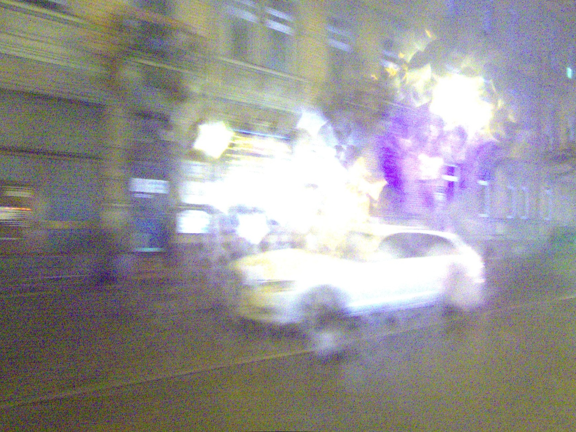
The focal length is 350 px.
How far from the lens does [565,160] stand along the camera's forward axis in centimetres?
1693

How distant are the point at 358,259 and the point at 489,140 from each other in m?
11.8

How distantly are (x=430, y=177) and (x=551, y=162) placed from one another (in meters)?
8.66

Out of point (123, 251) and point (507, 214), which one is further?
point (507, 214)

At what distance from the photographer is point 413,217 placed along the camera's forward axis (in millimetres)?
12869

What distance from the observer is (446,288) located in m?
6.26

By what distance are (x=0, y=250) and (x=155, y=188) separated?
3217mm

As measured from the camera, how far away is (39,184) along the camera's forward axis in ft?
23.7

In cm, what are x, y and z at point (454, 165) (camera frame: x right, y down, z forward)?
(677, -197, 1450)

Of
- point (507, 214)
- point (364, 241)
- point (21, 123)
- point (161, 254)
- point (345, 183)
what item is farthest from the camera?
point (507, 214)

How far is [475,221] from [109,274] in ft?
45.0

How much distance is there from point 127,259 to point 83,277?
993 mm

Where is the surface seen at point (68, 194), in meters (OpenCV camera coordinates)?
(-4.68, -0.43, 7.51)

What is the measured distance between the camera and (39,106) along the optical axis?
7296 millimetres

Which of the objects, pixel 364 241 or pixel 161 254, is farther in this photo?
pixel 161 254

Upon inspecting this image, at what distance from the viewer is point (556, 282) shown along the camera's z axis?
31.2ft

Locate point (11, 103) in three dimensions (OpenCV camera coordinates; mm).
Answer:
(-5493, -2146, 6984)

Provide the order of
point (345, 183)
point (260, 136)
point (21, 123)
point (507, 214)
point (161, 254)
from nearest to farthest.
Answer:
point (21, 123), point (161, 254), point (260, 136), point (345, 183), point (507, 214)

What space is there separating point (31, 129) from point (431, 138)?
12262 mm

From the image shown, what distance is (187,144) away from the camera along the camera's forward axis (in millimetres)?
8606

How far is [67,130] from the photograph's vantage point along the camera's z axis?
24.5 ft

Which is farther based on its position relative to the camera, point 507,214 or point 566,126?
point 566,126

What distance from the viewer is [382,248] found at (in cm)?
528
